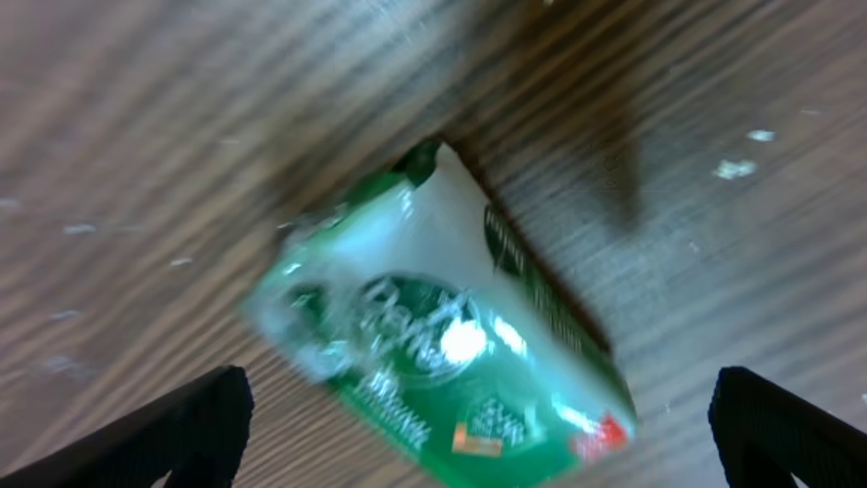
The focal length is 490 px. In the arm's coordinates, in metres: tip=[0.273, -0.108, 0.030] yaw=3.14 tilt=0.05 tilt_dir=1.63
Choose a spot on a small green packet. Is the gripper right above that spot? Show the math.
Small green packet: pixel (407, 306)
Going straight down, the gripper lands at: (473, 359)
Gap right in the image ~ -0.013 m
Gap up in the image ~ 0.014 m
Image right, in the arm's axes = (cos(yaw), sin(yaw)) = (cos(3.14), sin(3.14)) = (-1.000, 0.002)
Image up, in the arm's axes = (-sin(yaw), cos(yaw)) = (-0.002, -1.000)
Move = gap right * image right + gap up * image up = -0.013 * (-1.000, 0.002) + 0.014 * (-0.002, -1.000) = (0.013, -0.014) m
Goal = tip + move = (0.273, -0.108) + (0.013, -0.014) = (0.286, -0.122) m
Length of the move = sqrt(0.013**2 + (-0.014)**2) = 0.019 m
Lined up (within 0.02 m)? 0.019 < 0.02, so yes
